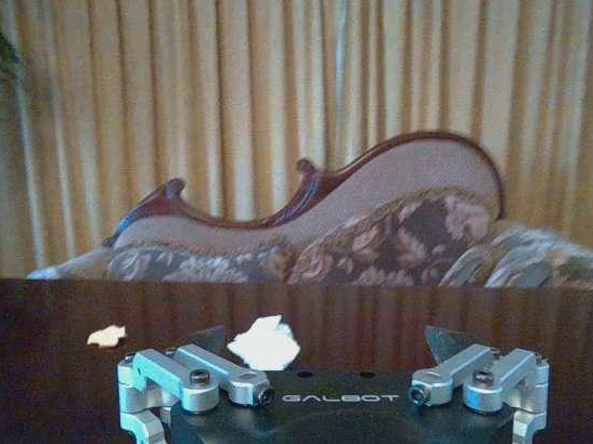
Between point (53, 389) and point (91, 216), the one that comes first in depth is point (53, 389).
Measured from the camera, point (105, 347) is 425 mm away.
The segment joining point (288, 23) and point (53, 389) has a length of 2169 mm.
